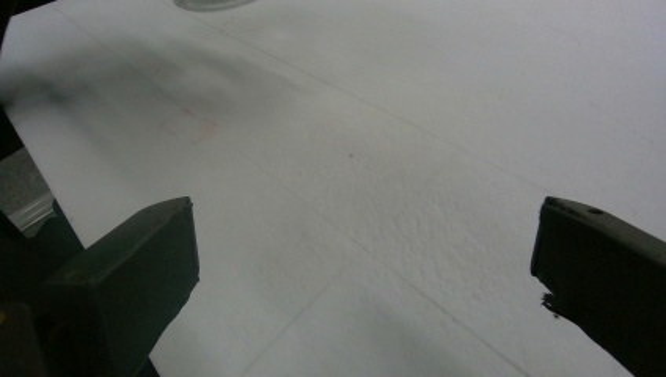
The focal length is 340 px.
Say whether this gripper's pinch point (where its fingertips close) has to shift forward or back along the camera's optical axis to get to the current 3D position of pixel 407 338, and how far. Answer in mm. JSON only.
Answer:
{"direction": "forward", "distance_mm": 41}

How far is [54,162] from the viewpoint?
25.4 centimetres

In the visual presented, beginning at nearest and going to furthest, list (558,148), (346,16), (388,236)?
(388,236) < (558,148) < (346,16)

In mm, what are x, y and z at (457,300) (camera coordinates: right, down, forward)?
(59, 53, 161)

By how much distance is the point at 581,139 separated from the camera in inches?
8.29

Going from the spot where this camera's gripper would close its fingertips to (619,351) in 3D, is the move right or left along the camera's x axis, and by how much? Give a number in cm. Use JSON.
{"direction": "right", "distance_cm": 5.0}

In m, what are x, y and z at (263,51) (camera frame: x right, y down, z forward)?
(-0.065, -0.128, 0.318)

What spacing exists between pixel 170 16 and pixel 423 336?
41.7cm

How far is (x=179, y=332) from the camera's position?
0.167 m

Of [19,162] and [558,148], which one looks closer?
[558,148]

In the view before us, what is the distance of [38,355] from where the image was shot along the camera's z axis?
48 mm

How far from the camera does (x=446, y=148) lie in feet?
0.717

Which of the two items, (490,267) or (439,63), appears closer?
(490,267)

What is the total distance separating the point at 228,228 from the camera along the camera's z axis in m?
0.201

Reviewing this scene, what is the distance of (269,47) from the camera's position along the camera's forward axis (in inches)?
12.60

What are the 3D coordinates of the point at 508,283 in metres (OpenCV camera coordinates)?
(0.084, 0.046, 0.163)

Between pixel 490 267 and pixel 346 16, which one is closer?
pixel 490 267

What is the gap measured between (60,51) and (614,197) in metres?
0.501

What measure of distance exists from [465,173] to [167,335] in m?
0.184

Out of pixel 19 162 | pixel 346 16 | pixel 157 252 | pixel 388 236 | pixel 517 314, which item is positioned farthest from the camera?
pixel 346 16

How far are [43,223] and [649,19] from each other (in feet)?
1.564

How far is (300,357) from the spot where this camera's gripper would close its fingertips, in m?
0.085

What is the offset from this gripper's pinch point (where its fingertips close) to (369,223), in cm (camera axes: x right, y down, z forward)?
(1.2, 1.3, 7.9)

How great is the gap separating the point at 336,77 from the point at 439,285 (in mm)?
184

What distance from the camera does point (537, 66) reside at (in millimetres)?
258

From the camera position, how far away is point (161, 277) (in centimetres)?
7.1
